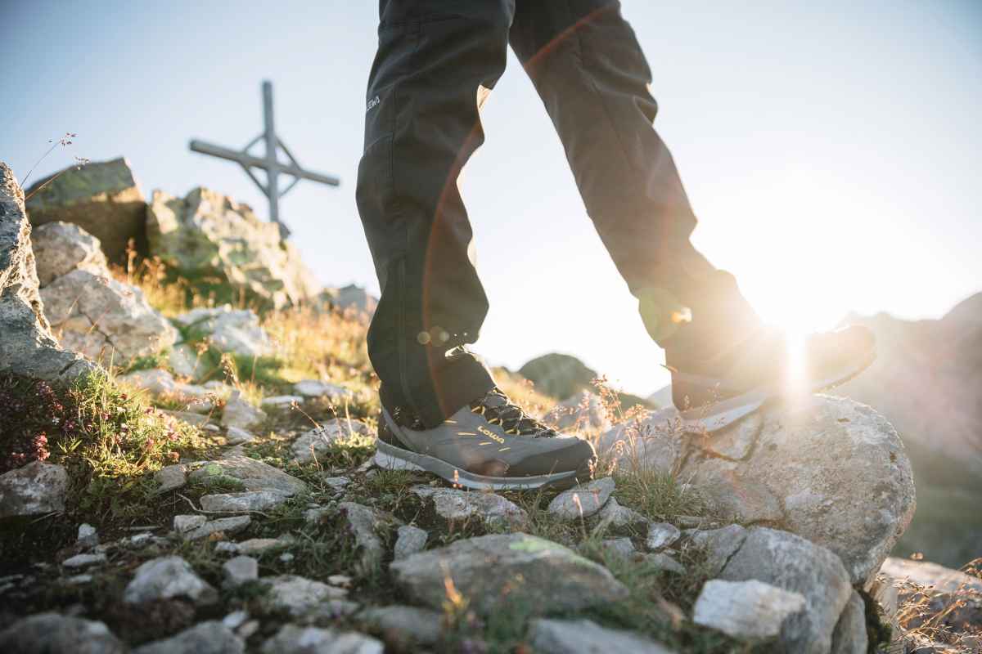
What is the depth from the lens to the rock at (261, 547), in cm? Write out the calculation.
Edge pixels: (236, 545), (293, 542)
Physical size across the view: about 5.6 cm
Apparent size = sqrt((293 - 236)^2 + (545 - 542)^2) = 57 px
Focal length: about 670 px
Depth = focal length * physical size / apparent size = 670 * 5.6 / 57 = 65.8 cm
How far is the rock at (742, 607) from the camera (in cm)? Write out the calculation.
Edge pixels: (705, 582), (800, 612)
Physical size across the view: about 8.8 cm
Apparent size = sqrt((800 - 705)^2 + (612 - 582)^2) = 100 px
Depth = focal length * physical size / apparent size = 670 * 8.8 / 100 = 59.0 cm
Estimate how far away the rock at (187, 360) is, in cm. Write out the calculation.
Edge pixels: (170, 348), (203, 378)
Physical size across the view: about 11.7 cm
Apparent size = sqrt((203 - 170)^2 + (378 - 348)^2) = 45 px
Depth = focal length * physical size / apparent size = 670 * 11.7 / 45 = 174.2 cm
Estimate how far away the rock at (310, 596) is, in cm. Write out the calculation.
Edge pixels: (264, 594), (345, 599)
Physical size across the view: about 7.1 cm
Apparent size = sqrt((345 - 264)^2 + (599 - 594)^2) = 81 px
Depth = focal length * physical size / apparent size = 670 * 7.1 / 81 = 58.7 cm
